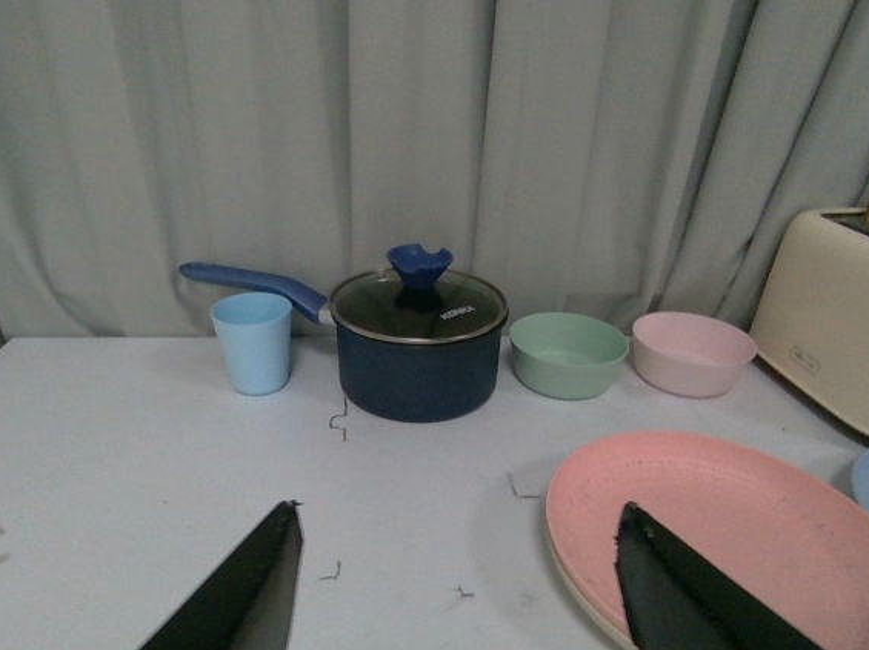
In a straight line, how far is the pink plate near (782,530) from the fingertips in centimetres? Just the number. Answer: 43.5
